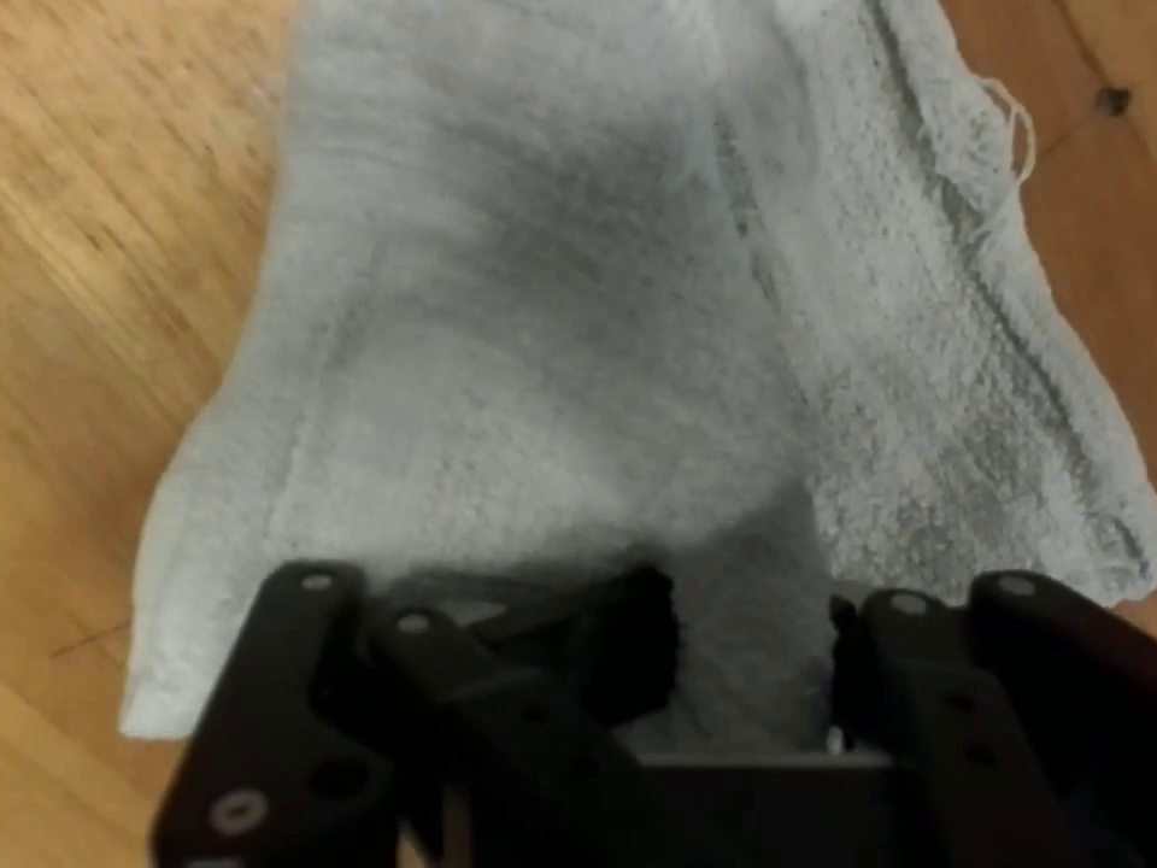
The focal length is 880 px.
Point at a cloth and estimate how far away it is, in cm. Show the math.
Pixel: (661, 333)
Opposite edges: (229, 375), (1098, 375)
Apparent size = 1098 - 229 = 869 px
True size ~ 15.4 cm
Distance = focal length * true size / apparent size = 880 * 15.4 / 869 = 15.6 cm
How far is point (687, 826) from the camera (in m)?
0.075
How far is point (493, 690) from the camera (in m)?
0.101
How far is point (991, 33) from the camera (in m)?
0.150
